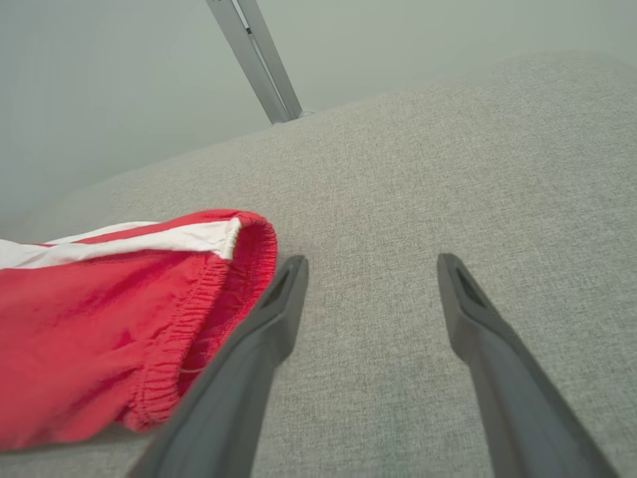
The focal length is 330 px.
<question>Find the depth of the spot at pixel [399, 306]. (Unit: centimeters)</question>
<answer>It's about 16 centimeters away.</answer>
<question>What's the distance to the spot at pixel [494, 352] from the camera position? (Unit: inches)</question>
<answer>Depth: 3 inches.</answer>
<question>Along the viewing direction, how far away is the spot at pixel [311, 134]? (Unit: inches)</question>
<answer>The spot at pixel [311, 134] sits about 12 inches away.</answer>
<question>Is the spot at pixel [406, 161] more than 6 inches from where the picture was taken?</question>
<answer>Yep.</answer>
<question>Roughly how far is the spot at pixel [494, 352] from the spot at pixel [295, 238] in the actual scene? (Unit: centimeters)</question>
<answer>Around 16 centimeters, point to point.</answer>
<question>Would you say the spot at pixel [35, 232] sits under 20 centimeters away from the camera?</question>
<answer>Nope.</answer>
